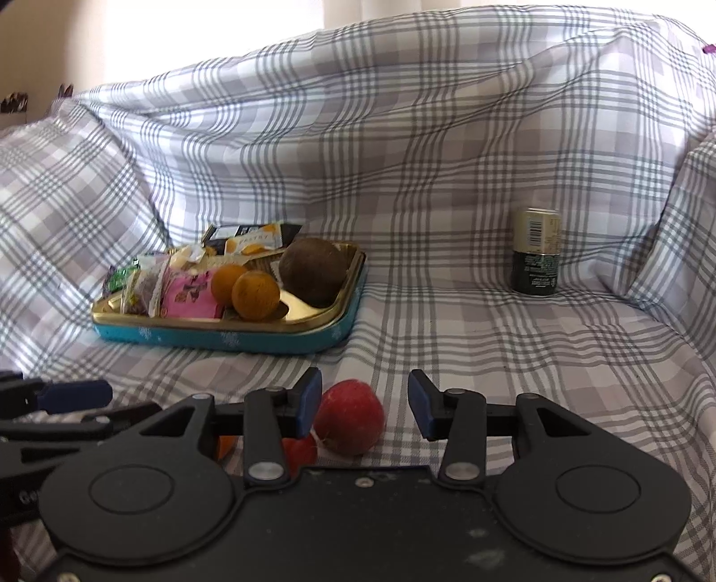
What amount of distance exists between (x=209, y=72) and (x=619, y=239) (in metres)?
0.54

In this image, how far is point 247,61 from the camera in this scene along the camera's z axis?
1.035 ft

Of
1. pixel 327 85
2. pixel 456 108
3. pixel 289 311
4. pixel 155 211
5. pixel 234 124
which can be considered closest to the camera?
pixel 289 311

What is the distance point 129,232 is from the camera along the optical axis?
0.39 metres

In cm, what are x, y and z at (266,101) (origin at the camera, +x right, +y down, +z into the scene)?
(-13.0, -25.2, 36.7)

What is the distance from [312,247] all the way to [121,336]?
0.21m

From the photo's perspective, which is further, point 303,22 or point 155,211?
point 155,211

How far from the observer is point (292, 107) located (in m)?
0.37

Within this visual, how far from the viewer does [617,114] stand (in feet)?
0.79

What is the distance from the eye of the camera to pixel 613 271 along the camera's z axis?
1.029 feet

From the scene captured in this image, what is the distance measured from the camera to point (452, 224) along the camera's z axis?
37.3 centimetres

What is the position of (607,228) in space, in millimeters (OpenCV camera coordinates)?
(273, -75, 301)

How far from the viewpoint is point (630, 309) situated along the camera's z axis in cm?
27.3

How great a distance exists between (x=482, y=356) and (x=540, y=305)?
114 mm

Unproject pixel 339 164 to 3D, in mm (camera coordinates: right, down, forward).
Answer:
(-30, -146, 351)

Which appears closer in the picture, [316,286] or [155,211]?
[316,286]

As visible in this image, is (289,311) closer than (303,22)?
Yes

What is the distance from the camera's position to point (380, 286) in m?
0.35

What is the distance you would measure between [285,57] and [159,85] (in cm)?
20.0

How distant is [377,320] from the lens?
0.941 feet

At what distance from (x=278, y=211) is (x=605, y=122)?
0.41 meters

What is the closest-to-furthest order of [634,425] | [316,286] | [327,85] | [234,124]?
[634,425] < [316,286] < [327,85] < [234,124]

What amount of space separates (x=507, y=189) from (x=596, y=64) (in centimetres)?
19.4
